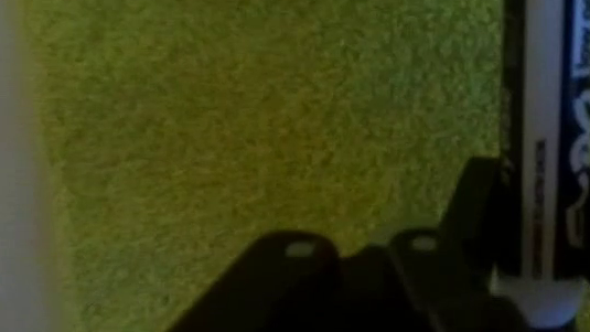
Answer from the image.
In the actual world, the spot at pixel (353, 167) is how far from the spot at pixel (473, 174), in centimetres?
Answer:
About 5.7 centimetres.
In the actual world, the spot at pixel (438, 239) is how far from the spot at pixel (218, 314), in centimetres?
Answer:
About 3.6 centimetres.
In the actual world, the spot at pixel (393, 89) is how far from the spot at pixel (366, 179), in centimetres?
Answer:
About 2.4 centimetres.
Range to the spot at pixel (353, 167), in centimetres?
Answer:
Close to 20.7 centimetres.
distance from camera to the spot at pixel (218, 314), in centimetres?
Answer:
Around 11.2 centimetres.
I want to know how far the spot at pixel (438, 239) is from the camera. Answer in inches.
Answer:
It's roughly 5.0 inches from the lens.
